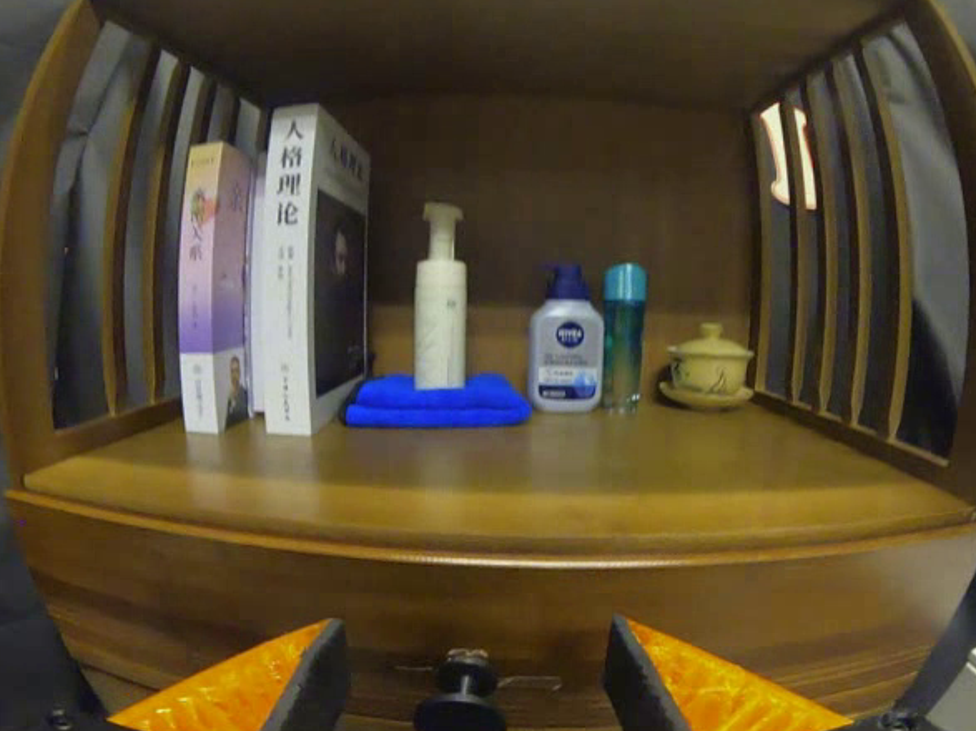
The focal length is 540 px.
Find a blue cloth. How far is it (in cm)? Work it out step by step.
Pixel: (483, 404)
Opposite edges: (354, 400), (524, 400)
Size in the image = 524 - 354 = 170 px
True size: about 12.0 cm
Depth = focal length * true size / size in the image = 540 * 12.0 / 170 = 38.1 cm
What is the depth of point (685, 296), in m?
0.508
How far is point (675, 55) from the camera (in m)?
0.347
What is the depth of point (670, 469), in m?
0.288
